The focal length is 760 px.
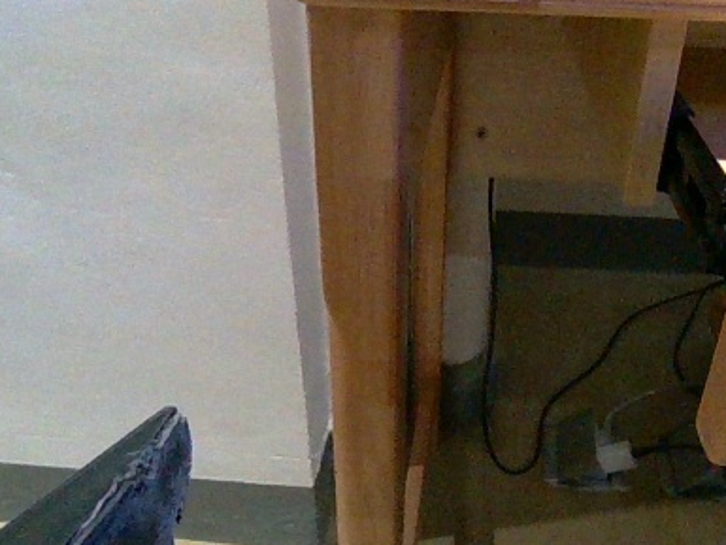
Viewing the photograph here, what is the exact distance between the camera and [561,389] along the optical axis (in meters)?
1.196

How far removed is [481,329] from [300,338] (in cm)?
32.0

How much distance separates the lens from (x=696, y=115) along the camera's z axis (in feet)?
1.049

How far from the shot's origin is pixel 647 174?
0.303 m

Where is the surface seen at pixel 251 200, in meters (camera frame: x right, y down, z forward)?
(-0.097, -0.063, 0.671)

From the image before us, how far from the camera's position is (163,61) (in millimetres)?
616

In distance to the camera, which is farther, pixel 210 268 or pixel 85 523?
pixel 210 268

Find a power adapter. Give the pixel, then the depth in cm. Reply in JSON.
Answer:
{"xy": [610, 453], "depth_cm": 103.2}

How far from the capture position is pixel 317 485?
86.5 cm

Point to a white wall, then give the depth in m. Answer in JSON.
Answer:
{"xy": [46, 142], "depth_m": 0.671}

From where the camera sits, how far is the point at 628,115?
304 millimetres

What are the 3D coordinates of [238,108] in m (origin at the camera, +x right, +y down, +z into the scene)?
(-0.101, -0.134, 0.627)

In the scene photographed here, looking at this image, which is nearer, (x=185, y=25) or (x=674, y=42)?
(x=674, y=42)

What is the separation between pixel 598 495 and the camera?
995mm

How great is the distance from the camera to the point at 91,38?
2.018 ft

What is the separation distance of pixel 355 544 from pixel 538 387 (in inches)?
31.12

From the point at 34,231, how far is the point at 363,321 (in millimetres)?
470

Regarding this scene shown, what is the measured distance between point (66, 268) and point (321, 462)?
1.136 feet
